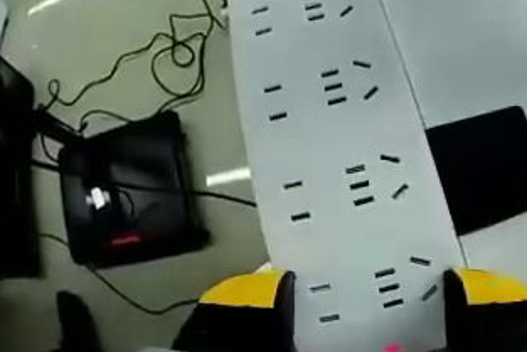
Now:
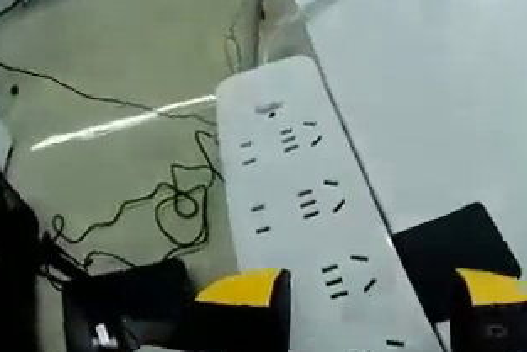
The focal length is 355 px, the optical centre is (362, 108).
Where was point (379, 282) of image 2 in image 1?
[410, 188]
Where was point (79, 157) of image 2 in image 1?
[76, 18]
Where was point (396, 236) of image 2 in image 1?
[431, 132]
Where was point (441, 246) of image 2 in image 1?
[476, 153]
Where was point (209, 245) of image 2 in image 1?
[206, 93]
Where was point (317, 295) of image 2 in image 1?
[339, 201]
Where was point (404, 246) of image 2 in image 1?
[439, 147]
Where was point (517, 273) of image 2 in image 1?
out of view
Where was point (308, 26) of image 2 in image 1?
out of view
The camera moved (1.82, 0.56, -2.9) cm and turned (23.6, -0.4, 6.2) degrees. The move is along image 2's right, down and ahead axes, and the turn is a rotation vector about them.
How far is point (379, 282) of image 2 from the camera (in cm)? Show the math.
Same point in image 1: (410, 188)
Lens distortion: too large to triangulate
Depth ~ 14.2 cm
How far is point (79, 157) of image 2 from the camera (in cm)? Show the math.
Same point in image 1: (76, 18)
Lens distortion: too large to triangulate
Depth ~ 104.8 cm
